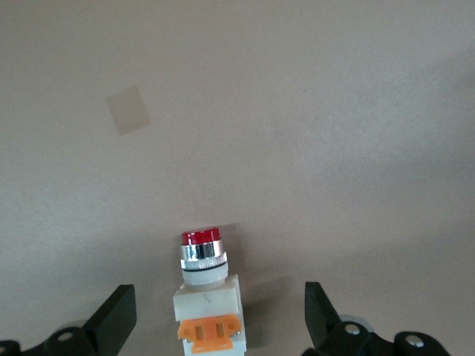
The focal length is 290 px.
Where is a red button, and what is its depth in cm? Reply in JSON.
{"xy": [205, 235], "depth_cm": 17.3}
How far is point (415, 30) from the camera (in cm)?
19.2
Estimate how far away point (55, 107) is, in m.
0.20
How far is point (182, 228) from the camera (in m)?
0.19
